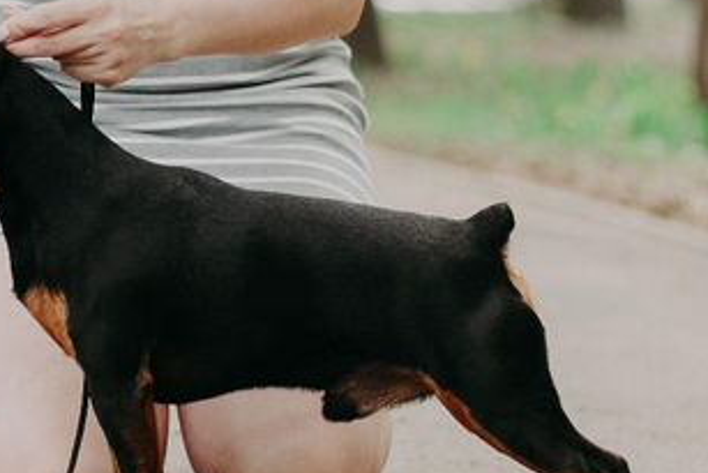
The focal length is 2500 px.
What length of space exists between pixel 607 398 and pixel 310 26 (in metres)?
2.61

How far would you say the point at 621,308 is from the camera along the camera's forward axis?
27.5 feet

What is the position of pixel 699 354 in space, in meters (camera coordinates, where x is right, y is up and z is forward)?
(1.02, -0.35, 7.45)

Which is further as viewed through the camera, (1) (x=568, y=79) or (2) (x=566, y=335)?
(1) (x=568, y=79)

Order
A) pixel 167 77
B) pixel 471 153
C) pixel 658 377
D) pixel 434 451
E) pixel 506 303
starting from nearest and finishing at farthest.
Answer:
pixel 506 303 → pixel 167 77 → pixel 434 451 → pixel 658 377 → pixel 471 153

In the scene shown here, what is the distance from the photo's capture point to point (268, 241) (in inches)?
161

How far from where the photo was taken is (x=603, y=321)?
8.08m

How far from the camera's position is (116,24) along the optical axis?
152 inches

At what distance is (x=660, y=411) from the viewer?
6481mm

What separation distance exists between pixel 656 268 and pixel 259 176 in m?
4.76

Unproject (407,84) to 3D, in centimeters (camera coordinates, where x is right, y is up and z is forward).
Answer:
(40, 114, 1876)

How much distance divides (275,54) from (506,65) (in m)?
15.5

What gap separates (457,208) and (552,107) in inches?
202

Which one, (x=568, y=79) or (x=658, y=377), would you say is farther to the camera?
(x=568, y=79)

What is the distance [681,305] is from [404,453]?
270 centimetres

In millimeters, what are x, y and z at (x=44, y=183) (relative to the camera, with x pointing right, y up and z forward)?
(-502, 86, 4040)

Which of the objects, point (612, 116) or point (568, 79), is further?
point (568, 79)

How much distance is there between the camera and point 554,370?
23.4 feet

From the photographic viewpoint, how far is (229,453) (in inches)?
188

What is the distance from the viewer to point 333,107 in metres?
5.00

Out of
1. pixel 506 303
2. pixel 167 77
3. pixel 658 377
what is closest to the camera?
pixel 506 303

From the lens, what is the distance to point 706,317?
8.17 m

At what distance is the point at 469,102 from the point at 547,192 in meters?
5.46
